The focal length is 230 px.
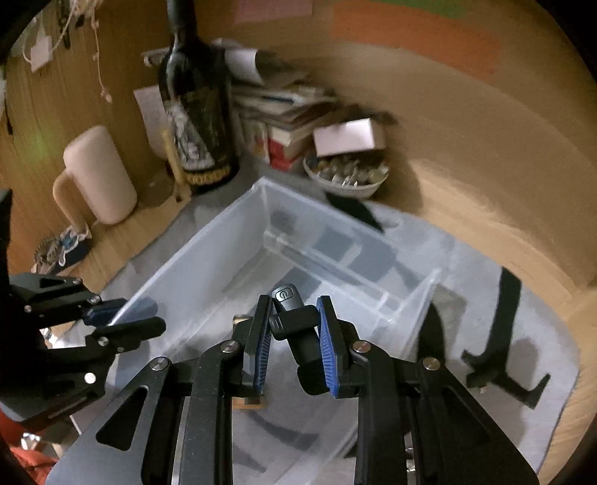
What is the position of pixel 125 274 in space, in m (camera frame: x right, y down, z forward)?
(-0.201, 0.032, 0.224)

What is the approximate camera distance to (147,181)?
356mm

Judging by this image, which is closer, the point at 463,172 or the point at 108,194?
the point at 463,172

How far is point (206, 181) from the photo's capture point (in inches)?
10.03

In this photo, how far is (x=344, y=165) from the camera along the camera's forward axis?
0.836ft

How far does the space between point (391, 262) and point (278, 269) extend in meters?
0.112

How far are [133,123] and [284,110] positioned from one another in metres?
0.274

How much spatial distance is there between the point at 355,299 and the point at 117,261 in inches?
11.96

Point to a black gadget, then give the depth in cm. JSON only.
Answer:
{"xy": [295, 325], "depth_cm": 11.2}

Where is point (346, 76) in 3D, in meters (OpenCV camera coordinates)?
(0.072, -0.231, 0.242)

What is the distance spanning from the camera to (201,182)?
255mm

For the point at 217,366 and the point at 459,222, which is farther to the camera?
the point at 459,222

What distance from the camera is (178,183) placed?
1.105 feet

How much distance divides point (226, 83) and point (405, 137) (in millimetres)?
231

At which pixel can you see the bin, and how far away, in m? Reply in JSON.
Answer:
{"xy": [209, 254], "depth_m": 0.178}

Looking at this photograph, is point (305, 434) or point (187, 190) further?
point (187, 190)

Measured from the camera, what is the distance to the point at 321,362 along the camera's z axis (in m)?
0.105

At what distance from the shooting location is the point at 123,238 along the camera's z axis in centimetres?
27.6

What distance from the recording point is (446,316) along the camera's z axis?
19.0cm
